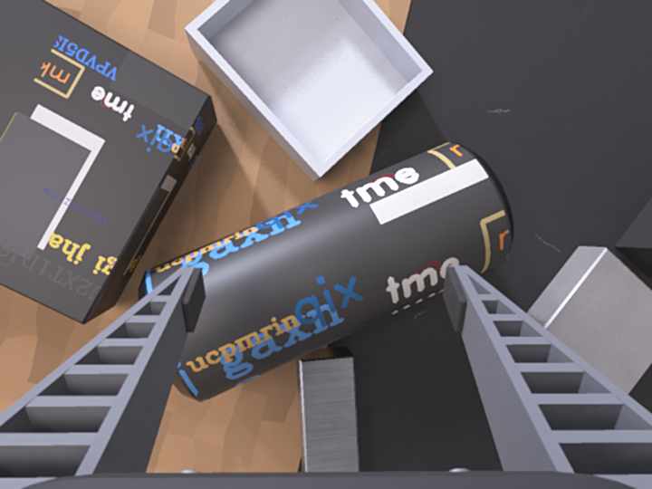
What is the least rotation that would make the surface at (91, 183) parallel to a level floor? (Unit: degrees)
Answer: 0
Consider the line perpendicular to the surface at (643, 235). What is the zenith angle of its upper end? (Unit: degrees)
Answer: 90
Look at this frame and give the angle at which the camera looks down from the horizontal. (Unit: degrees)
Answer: 81
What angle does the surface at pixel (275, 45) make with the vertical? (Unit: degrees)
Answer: 90
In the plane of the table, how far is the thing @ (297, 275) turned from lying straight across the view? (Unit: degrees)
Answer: 23
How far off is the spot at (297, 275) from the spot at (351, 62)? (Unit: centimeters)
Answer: 10.5
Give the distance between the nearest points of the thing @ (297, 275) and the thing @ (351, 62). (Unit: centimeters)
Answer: 0.7
